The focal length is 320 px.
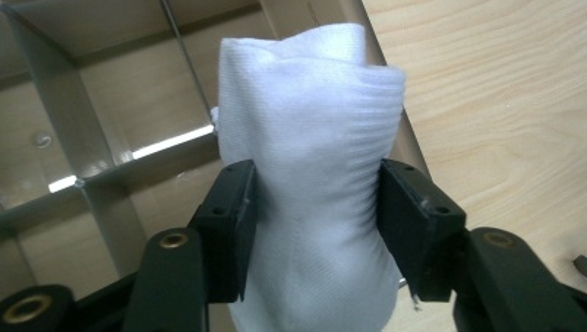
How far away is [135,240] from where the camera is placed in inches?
6.26

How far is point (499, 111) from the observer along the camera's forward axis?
22.5 cm

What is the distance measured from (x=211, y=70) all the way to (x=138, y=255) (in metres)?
0.109

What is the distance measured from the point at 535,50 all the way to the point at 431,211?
237 mm

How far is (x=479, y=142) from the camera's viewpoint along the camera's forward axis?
22.1 cm

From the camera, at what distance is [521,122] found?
0.229 metres

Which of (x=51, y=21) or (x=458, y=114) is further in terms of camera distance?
(x=458, y=114)

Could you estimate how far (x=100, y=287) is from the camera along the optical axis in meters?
0.169

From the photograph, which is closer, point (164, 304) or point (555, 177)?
point (164, 304)

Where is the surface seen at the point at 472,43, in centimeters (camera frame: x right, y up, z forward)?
(12.5, 8.6, 22.3)

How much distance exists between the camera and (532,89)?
0.760 feet

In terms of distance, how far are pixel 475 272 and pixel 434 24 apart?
0.670ft

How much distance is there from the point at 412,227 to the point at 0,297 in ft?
0.591

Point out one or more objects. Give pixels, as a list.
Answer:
- white cloth [313, 171]

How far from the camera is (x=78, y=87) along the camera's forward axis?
16.3cm

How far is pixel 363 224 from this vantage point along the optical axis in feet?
0.311

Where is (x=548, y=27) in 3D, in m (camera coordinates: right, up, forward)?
(0.188, 0.103, 0.237)

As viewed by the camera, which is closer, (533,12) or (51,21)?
(51,21)
